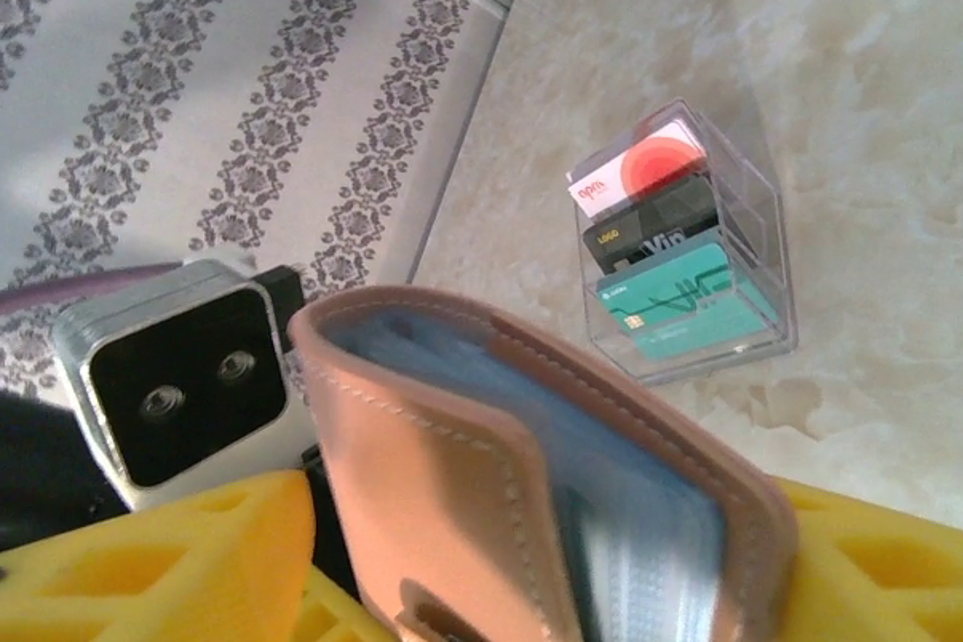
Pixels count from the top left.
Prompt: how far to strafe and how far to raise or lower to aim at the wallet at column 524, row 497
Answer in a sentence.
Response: The horizontal and vertical correction to target the wallet at column 524, row 497 is 0.1 centimeters right and 2.4 centimeters up.

